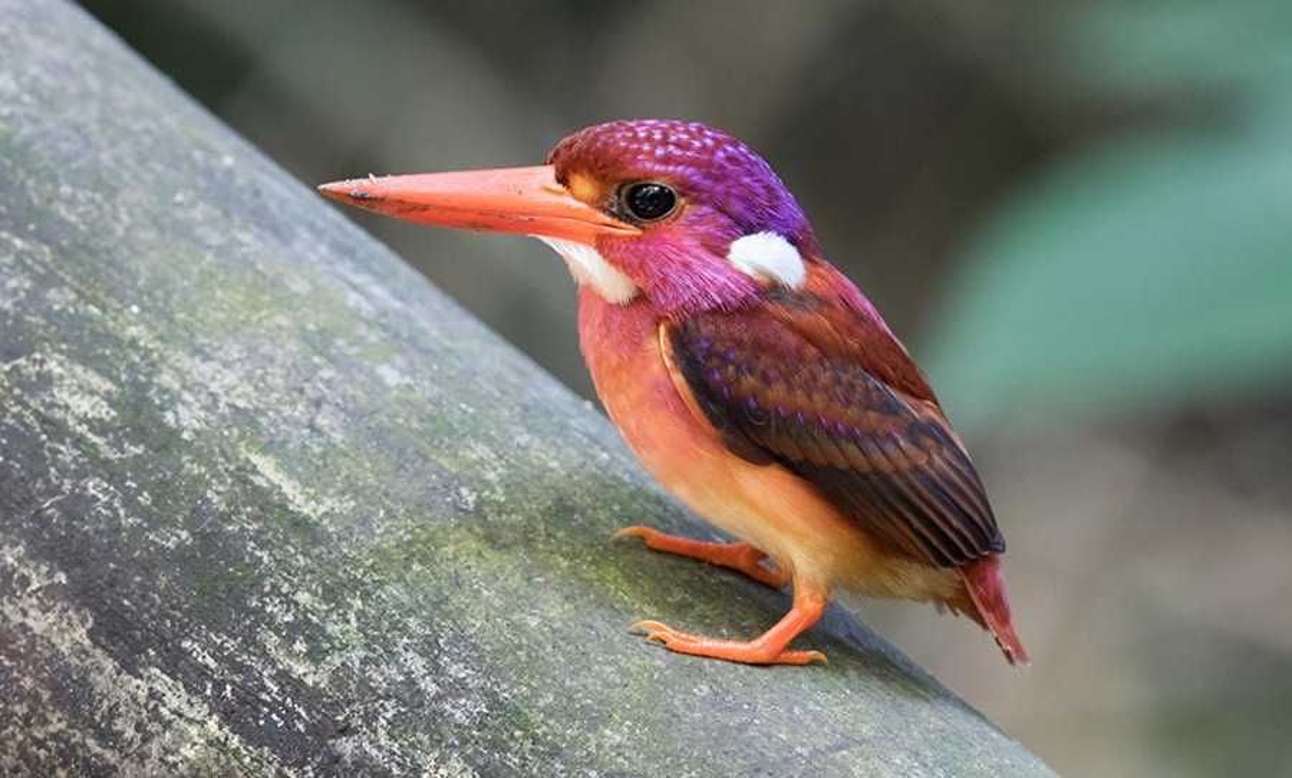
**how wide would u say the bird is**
4.4 cm

